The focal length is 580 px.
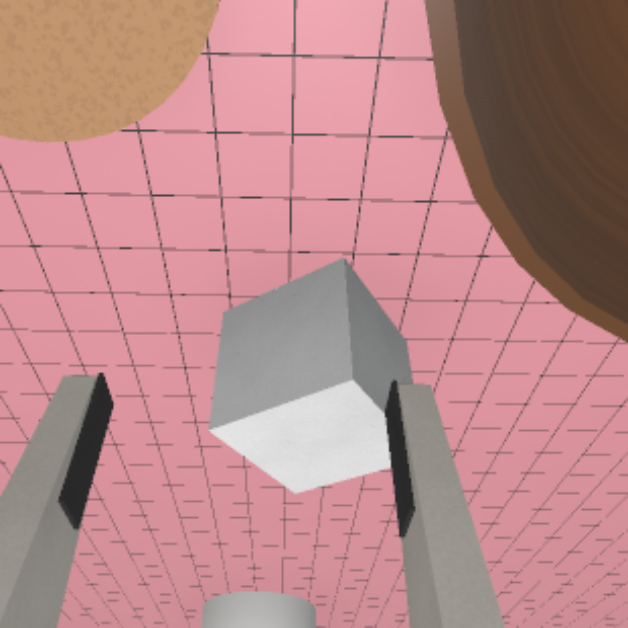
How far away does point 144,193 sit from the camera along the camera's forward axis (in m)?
0.147

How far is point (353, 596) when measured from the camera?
0.385 m

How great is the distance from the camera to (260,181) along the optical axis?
0.145 meters

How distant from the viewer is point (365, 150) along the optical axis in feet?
0.459

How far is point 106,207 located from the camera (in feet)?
0.493

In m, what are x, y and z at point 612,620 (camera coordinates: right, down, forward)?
(0.219, 0.227, 0.427)

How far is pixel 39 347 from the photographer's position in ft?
0.627

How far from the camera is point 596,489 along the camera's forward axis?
10.66 inches

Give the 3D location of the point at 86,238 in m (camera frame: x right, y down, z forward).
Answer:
(-0.063, -0.021, 0.157)

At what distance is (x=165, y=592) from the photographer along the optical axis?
0.379 metres
